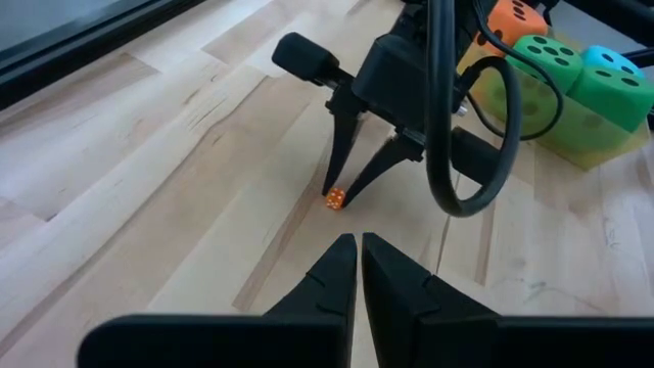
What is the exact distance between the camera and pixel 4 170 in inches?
8.97

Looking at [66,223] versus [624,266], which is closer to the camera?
[66,223]

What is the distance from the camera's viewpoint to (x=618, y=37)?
0.788 metres

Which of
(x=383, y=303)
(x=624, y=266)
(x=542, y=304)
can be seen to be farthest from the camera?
(x=624, y=266)

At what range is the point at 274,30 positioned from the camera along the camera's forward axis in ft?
1.338

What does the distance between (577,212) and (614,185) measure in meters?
0.104

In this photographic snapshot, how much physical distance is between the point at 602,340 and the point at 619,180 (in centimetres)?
52.8

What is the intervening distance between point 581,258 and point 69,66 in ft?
1.694

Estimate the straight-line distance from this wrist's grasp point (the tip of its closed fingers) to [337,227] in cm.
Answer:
16.7

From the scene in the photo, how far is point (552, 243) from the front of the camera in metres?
0.333

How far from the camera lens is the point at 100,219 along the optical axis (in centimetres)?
22.7

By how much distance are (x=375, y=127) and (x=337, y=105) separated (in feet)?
0.392

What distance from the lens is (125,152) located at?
26.1 cm

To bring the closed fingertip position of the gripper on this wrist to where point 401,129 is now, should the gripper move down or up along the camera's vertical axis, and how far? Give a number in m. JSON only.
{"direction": "up", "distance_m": 0.062}

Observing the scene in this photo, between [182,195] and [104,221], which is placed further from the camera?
[182,195]

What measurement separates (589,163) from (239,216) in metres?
0.427

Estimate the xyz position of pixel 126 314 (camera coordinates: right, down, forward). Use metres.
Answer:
(-0.125, 0.078, 0.200)

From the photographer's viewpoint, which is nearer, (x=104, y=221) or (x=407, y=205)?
(x=104, y=221)

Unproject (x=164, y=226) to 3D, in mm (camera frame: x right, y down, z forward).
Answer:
(-119, 28, 236)

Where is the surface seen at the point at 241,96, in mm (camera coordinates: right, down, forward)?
(-88, -90, 329)

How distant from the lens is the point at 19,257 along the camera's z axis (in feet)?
0.662

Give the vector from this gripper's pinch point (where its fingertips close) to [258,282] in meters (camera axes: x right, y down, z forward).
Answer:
(-0.061, 0.048, 0.123)

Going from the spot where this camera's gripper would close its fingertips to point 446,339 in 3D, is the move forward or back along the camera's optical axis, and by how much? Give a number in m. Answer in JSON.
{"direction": "back", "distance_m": 0.061}

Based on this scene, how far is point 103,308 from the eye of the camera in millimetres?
199

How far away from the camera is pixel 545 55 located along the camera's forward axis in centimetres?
37.8

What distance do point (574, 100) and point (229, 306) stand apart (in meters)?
0.416

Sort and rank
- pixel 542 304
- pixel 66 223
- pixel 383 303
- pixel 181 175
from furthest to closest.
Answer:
pixel 542 304 > pixel 181 175 > pixel 66 223 > pixel 383 303
